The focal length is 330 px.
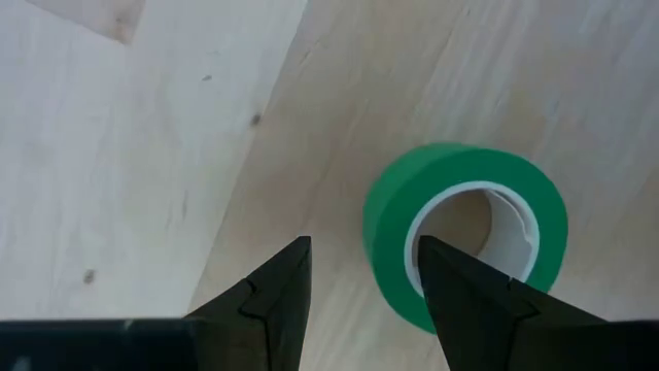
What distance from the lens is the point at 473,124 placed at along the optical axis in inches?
4.57

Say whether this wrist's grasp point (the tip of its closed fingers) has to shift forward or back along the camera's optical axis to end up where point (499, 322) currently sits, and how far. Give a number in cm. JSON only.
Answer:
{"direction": "back", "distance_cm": 4.7}

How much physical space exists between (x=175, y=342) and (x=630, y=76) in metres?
0.155

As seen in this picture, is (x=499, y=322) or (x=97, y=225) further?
(x=97, y=225)

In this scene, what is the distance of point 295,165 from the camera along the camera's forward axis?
11.6cm

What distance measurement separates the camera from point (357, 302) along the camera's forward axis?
129 millimetres

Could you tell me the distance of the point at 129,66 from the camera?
10.7cm

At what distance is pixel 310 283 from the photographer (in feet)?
0.328

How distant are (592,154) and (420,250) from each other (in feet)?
0.252

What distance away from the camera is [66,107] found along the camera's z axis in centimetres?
10.8

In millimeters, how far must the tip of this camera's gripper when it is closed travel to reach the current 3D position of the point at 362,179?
24

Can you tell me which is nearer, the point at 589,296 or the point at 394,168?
the point at 394,168

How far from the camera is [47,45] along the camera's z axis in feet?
0.341

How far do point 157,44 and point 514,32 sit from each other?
0.117m

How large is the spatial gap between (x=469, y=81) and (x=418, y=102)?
0.061 ft

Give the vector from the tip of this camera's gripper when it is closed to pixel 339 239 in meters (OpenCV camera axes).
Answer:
(-0.007, 0.000, 0.014)

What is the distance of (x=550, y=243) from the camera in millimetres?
105

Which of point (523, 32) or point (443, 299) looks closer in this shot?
point (443, 299)

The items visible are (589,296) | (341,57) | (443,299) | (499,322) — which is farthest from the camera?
(589,296)

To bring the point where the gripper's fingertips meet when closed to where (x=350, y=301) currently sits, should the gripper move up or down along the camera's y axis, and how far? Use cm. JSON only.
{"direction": "down", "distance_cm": 2.4}

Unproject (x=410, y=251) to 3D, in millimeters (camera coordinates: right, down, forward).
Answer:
(24, 19, 102)

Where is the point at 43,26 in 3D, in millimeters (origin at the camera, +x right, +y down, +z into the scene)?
(-90, -51, 103)

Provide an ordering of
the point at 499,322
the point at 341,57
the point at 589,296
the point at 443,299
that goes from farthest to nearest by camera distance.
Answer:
the point at 589,296
the point at 341,57
the point at 443,299
the point at 499,322

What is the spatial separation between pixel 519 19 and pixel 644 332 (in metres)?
0.106

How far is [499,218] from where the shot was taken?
0.389ft

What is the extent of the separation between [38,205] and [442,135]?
5.63 inches

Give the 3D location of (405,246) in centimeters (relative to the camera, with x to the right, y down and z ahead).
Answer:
(2.2, 1.8, 10.1)
